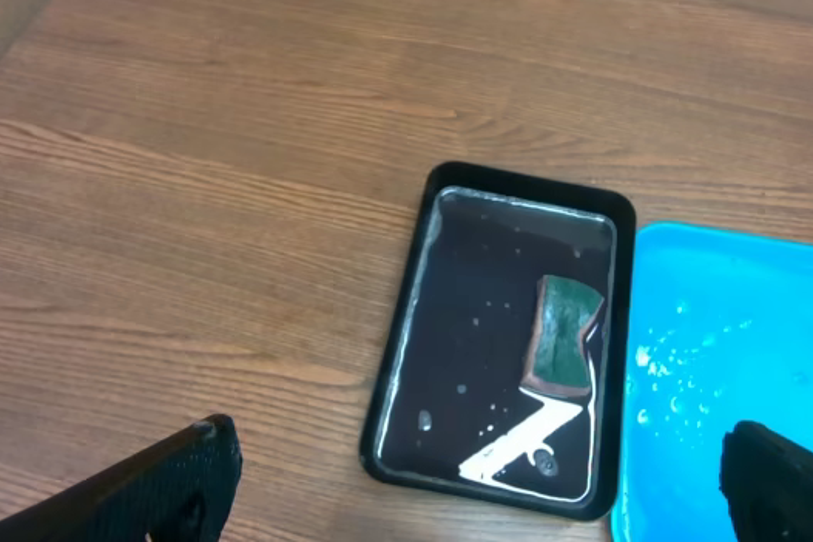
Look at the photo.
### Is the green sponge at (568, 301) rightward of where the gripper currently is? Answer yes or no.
yes

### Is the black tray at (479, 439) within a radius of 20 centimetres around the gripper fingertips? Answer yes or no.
no

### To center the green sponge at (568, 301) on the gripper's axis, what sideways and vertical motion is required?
3 inches right, 5 inches down

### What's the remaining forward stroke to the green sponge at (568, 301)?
11 inches

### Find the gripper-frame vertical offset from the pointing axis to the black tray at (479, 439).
9 inches down

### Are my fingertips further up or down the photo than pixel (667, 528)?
up

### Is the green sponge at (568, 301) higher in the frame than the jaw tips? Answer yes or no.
yes

